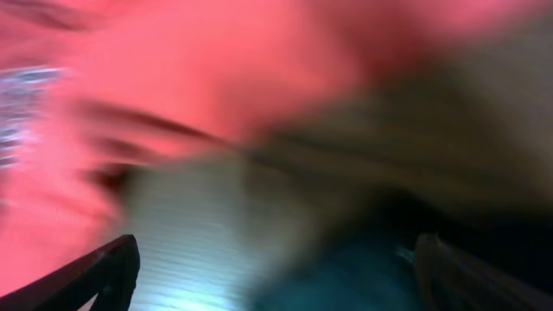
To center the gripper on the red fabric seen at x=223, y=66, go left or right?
left
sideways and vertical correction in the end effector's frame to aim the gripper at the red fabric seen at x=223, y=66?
left: 35 mm, up: 47 mm
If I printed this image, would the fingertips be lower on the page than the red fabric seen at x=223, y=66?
yes
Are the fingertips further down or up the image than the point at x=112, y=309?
up
